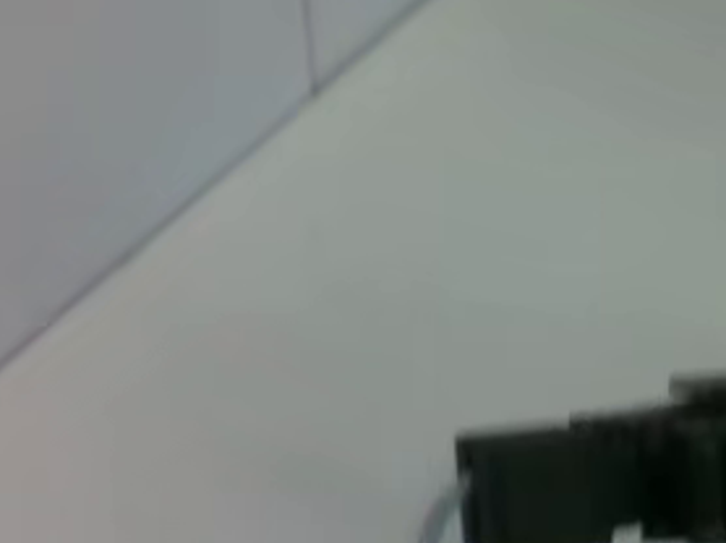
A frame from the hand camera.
does the camera sit more than 0.3 meters from the point at x=719, y=186
True or false?
true

does the camera sit more than 0.3 meters from the point at x=257, y=37
True or false?
true

does the camera sit more than 0.4 meters from the point at x=366, y=160
True or false?
true

does the camera sit more than 0.3 meters from the point at x=168, y=465
True or false?
true

does the camera sit more than 0.2 meters from the point at x=332, y=479
True or false?
true

does the camera sit more than 0.3 meters from the point at x=468, y=90
True or false?
true

